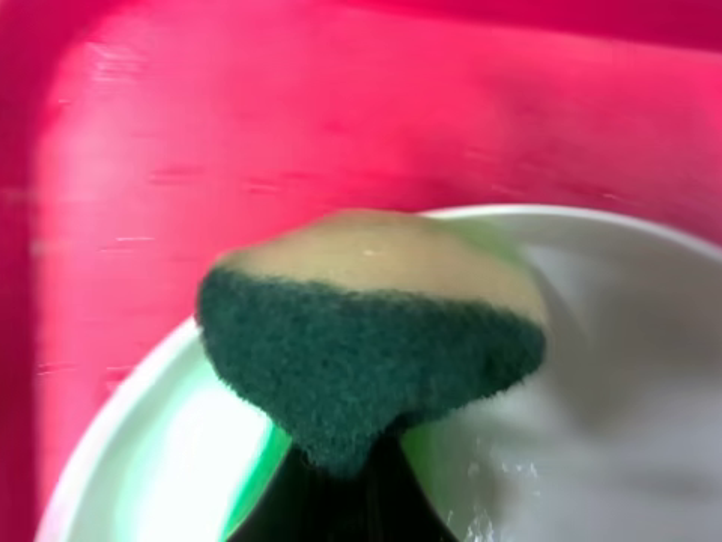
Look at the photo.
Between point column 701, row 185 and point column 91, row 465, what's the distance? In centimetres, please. 15.6
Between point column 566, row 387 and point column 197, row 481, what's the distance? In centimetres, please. 8.9
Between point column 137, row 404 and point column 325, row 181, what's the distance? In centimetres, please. 6.5
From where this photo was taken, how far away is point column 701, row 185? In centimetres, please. 11.6
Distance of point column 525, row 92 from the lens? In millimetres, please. 109
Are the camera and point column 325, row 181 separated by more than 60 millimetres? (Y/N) Y
